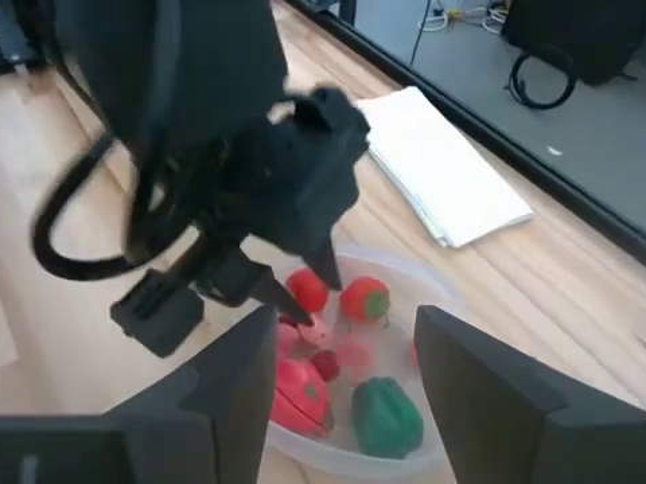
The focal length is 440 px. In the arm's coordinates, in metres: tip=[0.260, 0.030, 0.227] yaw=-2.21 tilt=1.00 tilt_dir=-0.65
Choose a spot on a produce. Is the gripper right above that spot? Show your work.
Produce: at (388, 418)
Spot straight below the gripper: (322, 470)
Gap right in the image ≈ 0.043 m
Gap up in the image ≈ 0.028 m
Image right, in the arm's axes = (cos(yaw), sin(yaw)) = (cos(-2.21), sin(-2.21)) = (-0.597, -0.803)
Image up, in the arm's axes = (-sin(yaw), cos(yaw)) = (0.803, -0.597)
Move = gap right · image right + gap up · image up = 0.043 · (-0.597, -0.803) + 0.028 · (0.803, -0.597) = (-0.003, -0.051) m
Goal = tip + move = (0.260, 0.030) + (-0.003, -0.051) = (0.257, -0.021) m
Distance to move = √((-0.003)² + (-0.051)²) = 0.051 m
Lined up (within 0.02 m)? 0.051 ≥ 0.02, so no
